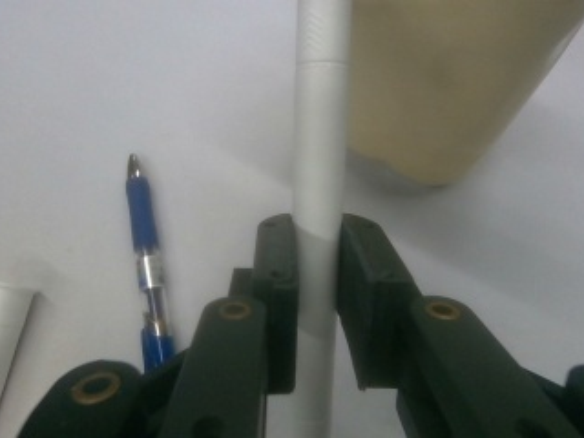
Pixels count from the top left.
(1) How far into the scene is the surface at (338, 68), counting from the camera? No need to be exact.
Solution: 3 inches
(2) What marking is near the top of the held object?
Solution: Small ridged lines
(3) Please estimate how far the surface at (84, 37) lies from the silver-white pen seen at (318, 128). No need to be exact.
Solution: 9 inches
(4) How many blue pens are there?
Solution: One blue pen
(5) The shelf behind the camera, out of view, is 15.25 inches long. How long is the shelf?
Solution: The shelf is 15.25 inches long.
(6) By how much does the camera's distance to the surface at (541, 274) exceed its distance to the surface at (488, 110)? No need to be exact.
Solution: 2 inches
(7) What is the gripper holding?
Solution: It is holding a white, pen-like stick.
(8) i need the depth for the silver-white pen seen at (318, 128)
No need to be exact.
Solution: 3 inches
